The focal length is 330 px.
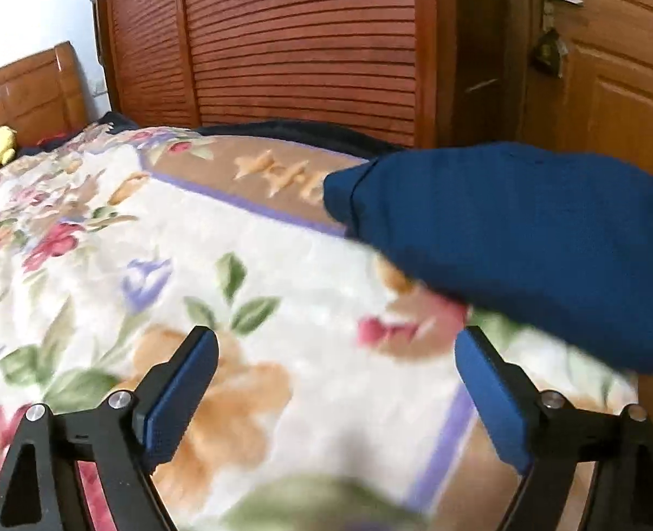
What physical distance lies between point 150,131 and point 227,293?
1.886 feet

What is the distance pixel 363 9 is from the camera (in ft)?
1.405

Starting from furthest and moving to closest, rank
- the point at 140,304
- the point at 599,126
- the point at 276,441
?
the point at 599,126
the point at 140,304
the point at 276,441

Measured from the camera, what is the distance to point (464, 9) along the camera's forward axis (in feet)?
1.319

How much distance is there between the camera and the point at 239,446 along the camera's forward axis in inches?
8.01

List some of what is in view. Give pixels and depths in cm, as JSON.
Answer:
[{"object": "floral blanket", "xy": [128, 260], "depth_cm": 37.1}, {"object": "folded blue garment", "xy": [523, 249], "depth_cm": 21.3}]

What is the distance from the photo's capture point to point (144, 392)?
0.244 ft

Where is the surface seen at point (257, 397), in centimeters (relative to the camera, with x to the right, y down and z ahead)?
(-5.2, 9.9, 23.5)

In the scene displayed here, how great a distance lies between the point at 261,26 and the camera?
1.816ft

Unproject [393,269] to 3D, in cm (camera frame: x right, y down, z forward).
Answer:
(6.3, 0.4, 31.1)

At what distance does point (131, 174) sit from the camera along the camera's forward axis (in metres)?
0.526

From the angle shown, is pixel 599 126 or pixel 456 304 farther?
pixel 599 126

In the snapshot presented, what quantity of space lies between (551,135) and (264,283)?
896mm

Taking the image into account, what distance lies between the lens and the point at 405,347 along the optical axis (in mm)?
252

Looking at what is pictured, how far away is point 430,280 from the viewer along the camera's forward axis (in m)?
0.266

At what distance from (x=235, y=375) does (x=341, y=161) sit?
1.075 ft

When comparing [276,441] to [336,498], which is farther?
[276,441]

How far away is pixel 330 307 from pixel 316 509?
0.564 ft
